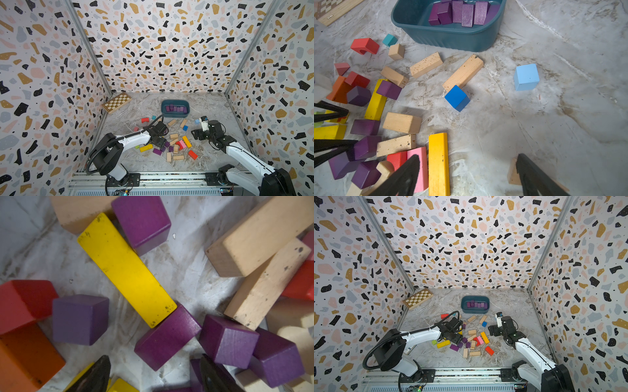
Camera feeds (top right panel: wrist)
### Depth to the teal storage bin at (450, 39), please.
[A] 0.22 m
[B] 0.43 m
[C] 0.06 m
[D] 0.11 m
A

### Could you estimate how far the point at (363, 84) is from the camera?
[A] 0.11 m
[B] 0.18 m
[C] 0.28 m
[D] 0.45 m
C

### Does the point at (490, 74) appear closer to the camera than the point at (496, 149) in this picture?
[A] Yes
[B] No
B

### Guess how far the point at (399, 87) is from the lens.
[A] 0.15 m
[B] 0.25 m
B

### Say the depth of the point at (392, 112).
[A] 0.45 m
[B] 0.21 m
B

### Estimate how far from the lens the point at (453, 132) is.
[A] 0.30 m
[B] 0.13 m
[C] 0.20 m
C

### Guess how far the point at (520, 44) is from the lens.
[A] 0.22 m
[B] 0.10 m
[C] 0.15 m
A

